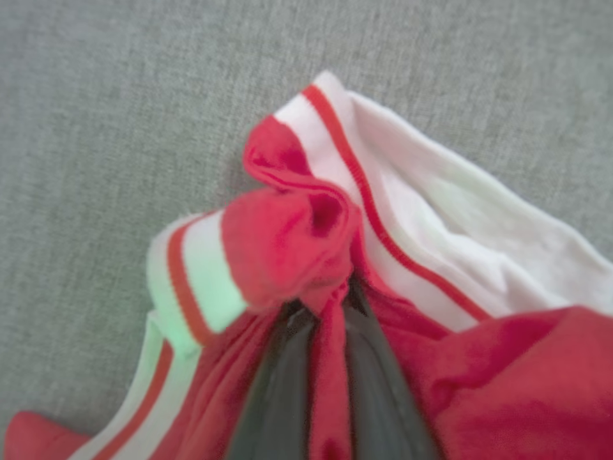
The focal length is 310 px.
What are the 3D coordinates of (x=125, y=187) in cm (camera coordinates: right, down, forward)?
(-5.9, -1.4, 10.4)

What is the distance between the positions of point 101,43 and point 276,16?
0.202ft

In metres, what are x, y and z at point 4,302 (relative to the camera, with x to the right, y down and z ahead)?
(-0.103, 0.025, 0.109)

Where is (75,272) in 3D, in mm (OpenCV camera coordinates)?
(-75, 14, 105)

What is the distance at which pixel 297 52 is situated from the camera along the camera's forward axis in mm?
100

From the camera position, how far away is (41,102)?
0.362 ft

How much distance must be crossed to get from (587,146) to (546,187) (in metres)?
0.02

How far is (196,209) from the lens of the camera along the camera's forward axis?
0.10m

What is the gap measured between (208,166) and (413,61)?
2.88 inches

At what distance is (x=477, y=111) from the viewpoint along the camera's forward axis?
0.09 m

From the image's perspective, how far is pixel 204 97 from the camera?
0.336 ft

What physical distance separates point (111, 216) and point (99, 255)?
13 mm

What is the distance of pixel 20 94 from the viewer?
0.367 feet

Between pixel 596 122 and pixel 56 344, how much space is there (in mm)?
189

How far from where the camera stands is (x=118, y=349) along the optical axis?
0.10 m

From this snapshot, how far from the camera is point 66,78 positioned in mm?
109

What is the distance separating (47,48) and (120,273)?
8.6cm

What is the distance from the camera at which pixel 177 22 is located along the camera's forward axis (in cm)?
10.5
